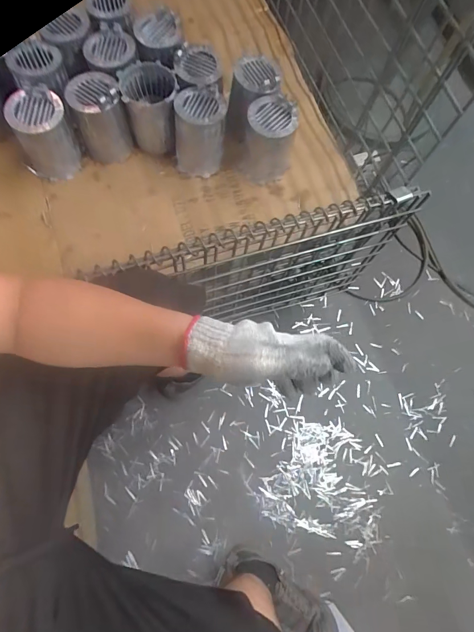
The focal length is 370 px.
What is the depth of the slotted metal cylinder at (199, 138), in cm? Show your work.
Edge pixels: (201, 87), (201, 177)
Real size ≈ 16.2 cm
Size in the image = 177 - 87 = 90 px
Depth = focal length * real size / size in the image = 370 * 16.2 / 90 = 66.6 cm
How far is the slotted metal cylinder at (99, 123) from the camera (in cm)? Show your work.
Edge pixels: (86, 72), (110, 163)
Real size ≈ 16.4 cm
Size in the image = sqrt((110 - 86)^2 + (163 - 72)^2) = 94 px
Depth = focal length * real size / size in the image = 370 * 16.4 / 94 = 64.6 cm
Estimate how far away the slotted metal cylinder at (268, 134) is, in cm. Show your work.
Edge pixels: (276, 94), (261, 184)
Real size ≈ 17.0 cm
Size in the image = sqrt((276 - 261)^2 + (184 - 94)^2) = 91 px
Depth = focal length * real size / size in the image = 370 * 17.0 / 91 = 69.1 cm
